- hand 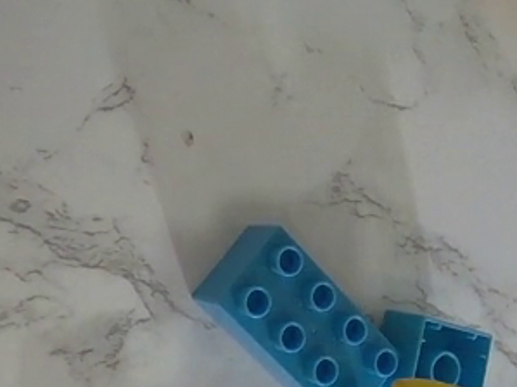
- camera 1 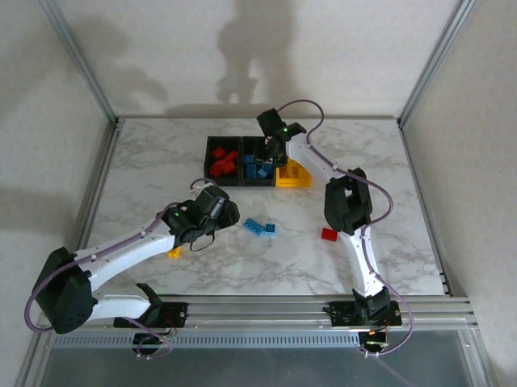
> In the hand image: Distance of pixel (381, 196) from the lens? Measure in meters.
0.252 m
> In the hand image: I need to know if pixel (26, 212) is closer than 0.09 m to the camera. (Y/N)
N
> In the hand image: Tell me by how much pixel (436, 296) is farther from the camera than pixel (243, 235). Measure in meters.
0.041 m
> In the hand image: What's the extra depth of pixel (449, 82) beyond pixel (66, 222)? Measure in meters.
0.075 m
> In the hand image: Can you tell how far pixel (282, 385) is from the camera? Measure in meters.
0.228 m
